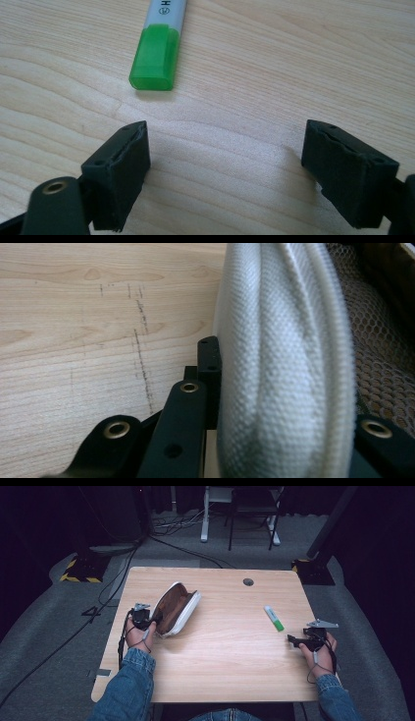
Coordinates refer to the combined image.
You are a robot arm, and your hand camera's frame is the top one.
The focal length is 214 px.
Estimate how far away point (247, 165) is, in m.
0.11
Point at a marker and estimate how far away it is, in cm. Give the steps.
Position in the image: (157, 44)
Opposite edges: (138, 40), (178, 48)
Apparent size = sqrt((178 - 138)^2 + (48 - 40)^2) = 41 px
Real size: about 2.4 cm
Distance = focal length * real size / apparent size = 214 * 2.4 / 41 = 12.5 cm
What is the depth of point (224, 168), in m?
0.11
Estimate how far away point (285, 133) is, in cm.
11.6
